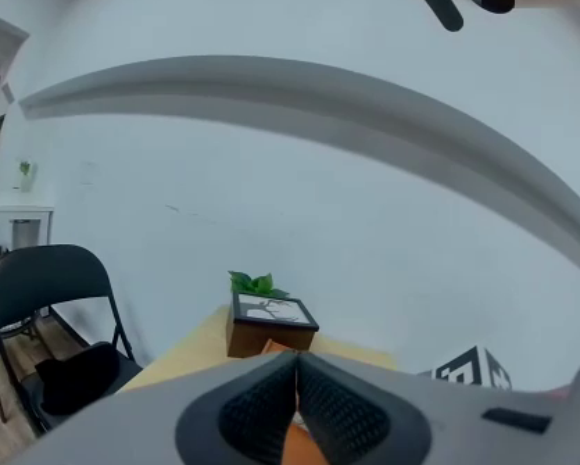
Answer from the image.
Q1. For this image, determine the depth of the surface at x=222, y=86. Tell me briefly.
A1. Looks like 71.0 centimetres.

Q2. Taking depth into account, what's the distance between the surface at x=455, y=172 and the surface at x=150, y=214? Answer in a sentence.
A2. I'd say 114.2 centimetres.

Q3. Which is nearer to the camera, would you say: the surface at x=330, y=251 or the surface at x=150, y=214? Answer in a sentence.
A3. The surface at x=330, y=251 is closest.

